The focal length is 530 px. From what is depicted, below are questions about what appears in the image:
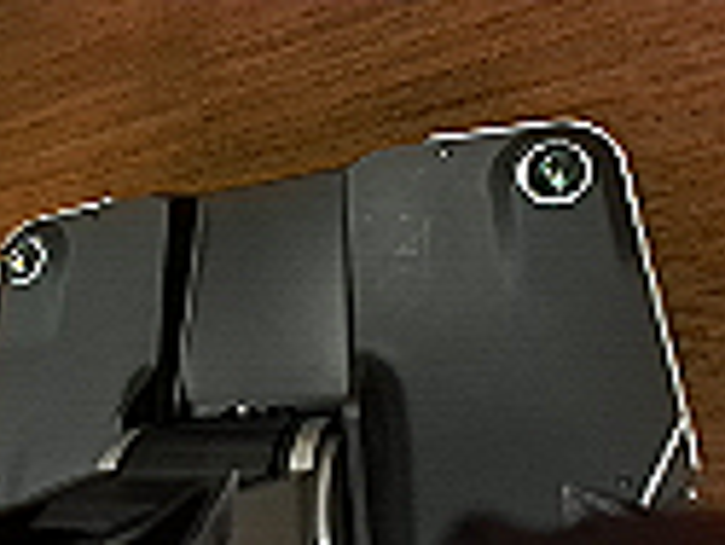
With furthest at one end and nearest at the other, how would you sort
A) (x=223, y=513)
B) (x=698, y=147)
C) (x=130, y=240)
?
(x=698, y=147) → (x=130, y=240) → (x=223, y=513)

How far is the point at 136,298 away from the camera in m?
0.508

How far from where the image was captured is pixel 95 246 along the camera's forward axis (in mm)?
540

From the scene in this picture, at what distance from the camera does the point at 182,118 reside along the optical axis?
0.813 m

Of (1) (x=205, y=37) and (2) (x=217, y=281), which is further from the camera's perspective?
(1) (x=205, y=37)

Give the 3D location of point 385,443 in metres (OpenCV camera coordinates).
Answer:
(0.017, 0.129, 0.397)

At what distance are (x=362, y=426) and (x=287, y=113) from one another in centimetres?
52.6

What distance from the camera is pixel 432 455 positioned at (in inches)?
15.46

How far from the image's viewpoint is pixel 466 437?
39.4 centimetres

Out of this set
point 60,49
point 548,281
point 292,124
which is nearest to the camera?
point 548,281

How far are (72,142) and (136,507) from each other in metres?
0.792

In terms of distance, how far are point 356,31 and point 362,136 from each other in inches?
6.04

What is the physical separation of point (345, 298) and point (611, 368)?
220 mm

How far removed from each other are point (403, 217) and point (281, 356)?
0.168 meters

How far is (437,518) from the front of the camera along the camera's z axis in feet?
1.243

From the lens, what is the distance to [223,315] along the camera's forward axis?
0.514m

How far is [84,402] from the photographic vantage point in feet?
1.609

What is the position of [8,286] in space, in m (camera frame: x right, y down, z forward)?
(-0.389, 0.016, 0.552)

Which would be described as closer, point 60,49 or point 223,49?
point 223,49

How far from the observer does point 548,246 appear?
421 mm

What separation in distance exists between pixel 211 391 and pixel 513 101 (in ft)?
1.753

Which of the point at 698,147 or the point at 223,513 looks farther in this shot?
the point at 698,147

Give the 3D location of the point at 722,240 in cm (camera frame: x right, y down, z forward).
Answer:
(40.0, -3.6, 61.1)
